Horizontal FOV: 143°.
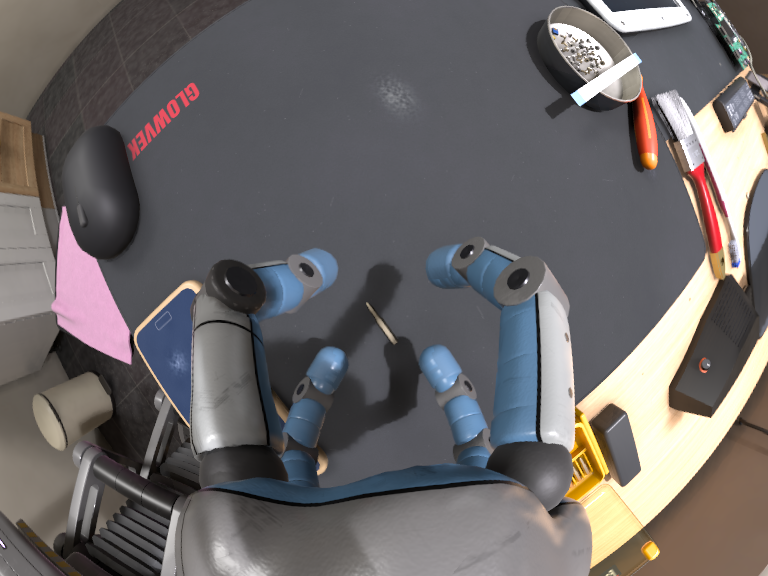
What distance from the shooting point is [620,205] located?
6.71 inches

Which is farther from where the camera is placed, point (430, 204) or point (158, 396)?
point (158, 396)

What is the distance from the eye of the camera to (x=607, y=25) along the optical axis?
13.2 cm

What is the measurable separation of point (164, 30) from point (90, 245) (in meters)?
1.570

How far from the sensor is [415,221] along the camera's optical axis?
0.556 feet

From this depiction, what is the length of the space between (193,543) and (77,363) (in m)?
1.772

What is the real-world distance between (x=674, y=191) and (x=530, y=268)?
0.827 feet

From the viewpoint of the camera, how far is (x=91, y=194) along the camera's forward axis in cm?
12.8

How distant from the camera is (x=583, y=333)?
0.586 ft

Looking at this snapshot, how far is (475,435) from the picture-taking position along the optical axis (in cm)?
10.6

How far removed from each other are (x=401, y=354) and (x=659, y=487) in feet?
1.260

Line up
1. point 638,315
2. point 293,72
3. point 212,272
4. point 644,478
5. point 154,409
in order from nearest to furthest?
1. point 212,272
2. point 293,72
3. point 638,315
4. point 644,478
5. point 154,409

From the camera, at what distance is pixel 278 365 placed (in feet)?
0.578

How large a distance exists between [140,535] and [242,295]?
0.528 m

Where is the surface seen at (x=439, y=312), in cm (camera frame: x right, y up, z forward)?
(3.2, -1.4, 17.5)

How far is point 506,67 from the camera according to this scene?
0.160 metres

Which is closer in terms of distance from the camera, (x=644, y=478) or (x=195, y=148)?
(x=195, y=148)

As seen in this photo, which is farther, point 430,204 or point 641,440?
point 641,440

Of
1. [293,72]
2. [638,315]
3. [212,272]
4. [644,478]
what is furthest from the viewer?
[644,478]

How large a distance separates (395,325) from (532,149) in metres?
0.141

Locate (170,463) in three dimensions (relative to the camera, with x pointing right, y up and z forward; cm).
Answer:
(-42.4, -34.8, 43.4)

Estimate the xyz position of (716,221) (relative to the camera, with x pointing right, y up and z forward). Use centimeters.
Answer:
(31.6, 6.3, 16.2)

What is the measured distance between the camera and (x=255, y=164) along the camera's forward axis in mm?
164
